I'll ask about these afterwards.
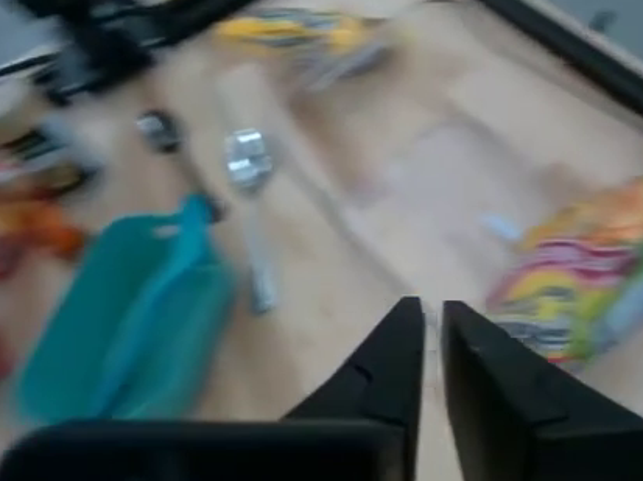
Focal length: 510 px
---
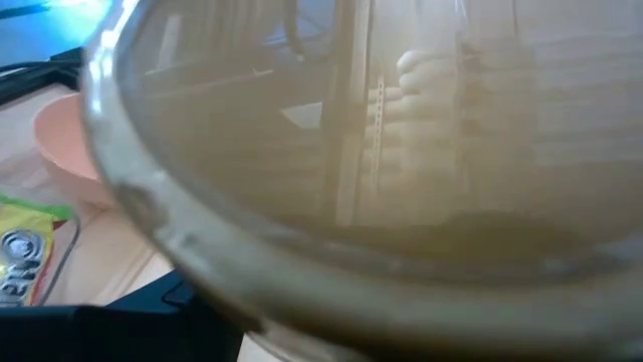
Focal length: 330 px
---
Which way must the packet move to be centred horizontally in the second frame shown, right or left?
Right
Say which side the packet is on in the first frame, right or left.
Right
